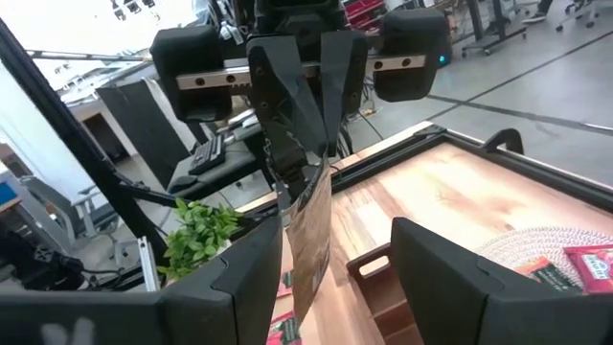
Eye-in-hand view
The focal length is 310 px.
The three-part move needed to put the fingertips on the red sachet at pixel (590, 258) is 293 millimeters to the right, 146 millimeters down and 185 millimeters forward.
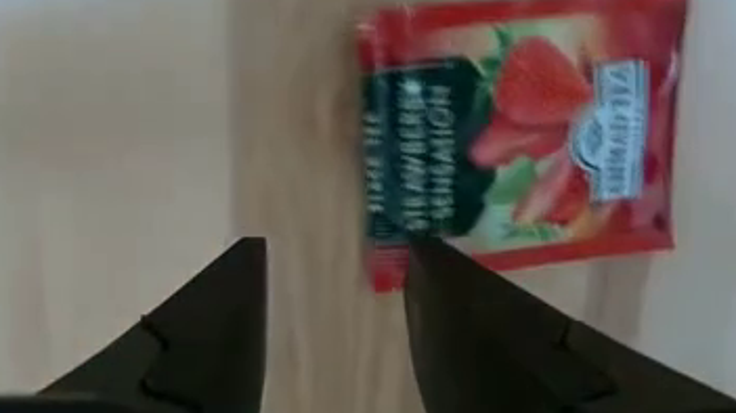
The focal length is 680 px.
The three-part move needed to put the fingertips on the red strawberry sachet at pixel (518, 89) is 43 millimeters to the right, 17 millimeters up and 51 millimeters forward.
